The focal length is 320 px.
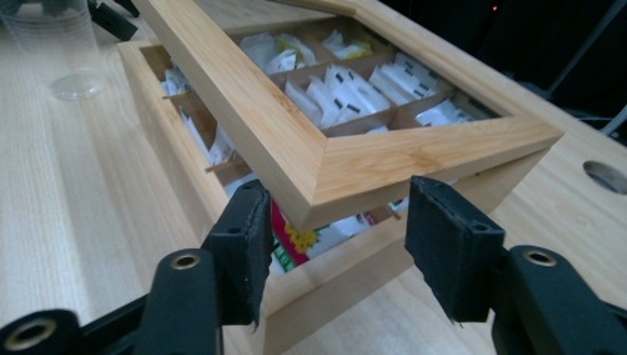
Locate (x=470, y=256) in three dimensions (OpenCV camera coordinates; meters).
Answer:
(0.034, 0.017, 0.068)

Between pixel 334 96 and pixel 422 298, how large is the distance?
150mm

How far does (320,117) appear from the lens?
0.220 m

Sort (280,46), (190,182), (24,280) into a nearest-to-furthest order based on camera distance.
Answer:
(190,182), (24,280), (280,46)

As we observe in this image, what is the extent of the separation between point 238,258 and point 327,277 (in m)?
0.072

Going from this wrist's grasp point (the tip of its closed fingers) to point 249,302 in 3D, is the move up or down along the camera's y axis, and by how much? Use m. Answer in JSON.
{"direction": "down", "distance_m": 0.021}

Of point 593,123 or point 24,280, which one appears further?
point 593,123

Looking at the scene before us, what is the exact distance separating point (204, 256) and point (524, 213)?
0.303m

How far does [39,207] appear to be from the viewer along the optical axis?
0.712 ft

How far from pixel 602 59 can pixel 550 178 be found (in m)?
1.940

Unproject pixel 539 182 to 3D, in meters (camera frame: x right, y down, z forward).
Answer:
(0.225, 0.005, 0.317)

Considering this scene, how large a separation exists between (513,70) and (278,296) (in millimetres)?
2332

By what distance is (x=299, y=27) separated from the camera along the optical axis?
299 millimetres

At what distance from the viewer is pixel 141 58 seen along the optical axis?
22.4 centimetres

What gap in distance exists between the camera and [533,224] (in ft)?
0.908

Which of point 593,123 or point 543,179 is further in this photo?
point 593,123

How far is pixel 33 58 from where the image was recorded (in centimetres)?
27.1

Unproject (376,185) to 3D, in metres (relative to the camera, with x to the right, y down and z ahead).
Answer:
(0.019, 0.003, 0.098)

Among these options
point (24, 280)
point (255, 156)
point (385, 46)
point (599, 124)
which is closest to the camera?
point (255, 156)

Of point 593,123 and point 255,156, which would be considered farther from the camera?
point 593,123

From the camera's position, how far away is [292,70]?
0.242 m

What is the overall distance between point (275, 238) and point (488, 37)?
180.7 cm

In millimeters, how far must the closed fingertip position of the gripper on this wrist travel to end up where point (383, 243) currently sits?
50

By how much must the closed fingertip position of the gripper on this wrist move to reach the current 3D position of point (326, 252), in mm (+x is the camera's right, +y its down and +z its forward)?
(-3, 26, 29)

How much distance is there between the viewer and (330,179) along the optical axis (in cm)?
9.4

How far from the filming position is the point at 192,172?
16.1cm

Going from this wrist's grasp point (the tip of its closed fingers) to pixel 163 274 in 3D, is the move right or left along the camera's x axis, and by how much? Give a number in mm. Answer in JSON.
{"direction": "left", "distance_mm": 37}
